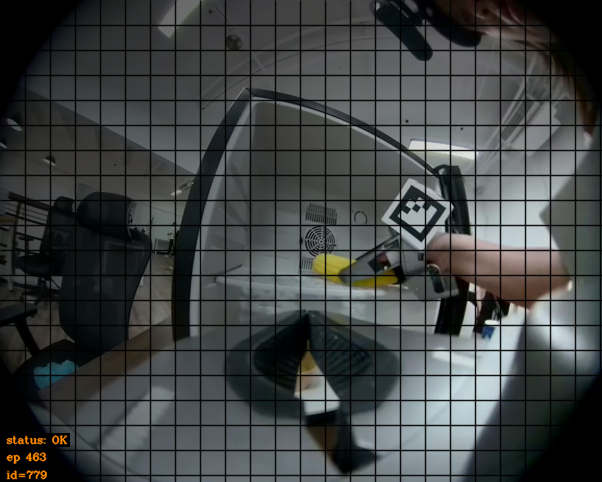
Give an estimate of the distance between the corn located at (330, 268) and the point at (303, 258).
10.3 cm

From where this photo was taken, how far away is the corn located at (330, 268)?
26.2 cm

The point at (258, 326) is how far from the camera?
7.0 cm

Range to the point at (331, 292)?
18.2 cm

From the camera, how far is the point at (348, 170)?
26.7 cm

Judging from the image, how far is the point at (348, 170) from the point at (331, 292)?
23.7 cm

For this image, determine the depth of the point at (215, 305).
14.7 cm

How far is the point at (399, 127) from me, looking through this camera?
184.1 cm

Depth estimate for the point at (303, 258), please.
35.3 cm

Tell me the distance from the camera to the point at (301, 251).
35.2 cm

